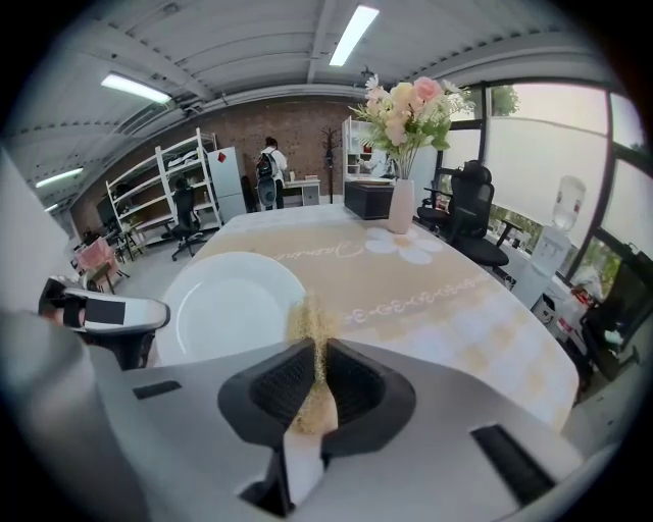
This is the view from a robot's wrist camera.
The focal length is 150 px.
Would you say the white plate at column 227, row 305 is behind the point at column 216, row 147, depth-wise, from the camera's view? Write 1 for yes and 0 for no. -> 0
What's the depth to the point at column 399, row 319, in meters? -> In camera coordinates, the point at column 399, row 319 has a depth of 0.158 m.
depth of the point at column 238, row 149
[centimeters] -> From the viewpoint of this photo, the point at column 238, row 149 is 217.3 cm away.
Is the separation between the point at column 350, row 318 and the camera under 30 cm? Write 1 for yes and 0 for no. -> 1
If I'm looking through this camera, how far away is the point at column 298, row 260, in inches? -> The distance between the lens and the point at column 298, row 260 is 10.7 in.
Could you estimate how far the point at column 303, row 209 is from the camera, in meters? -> The point at column 303, row 209 has a depth from the camera of 0.569 m.
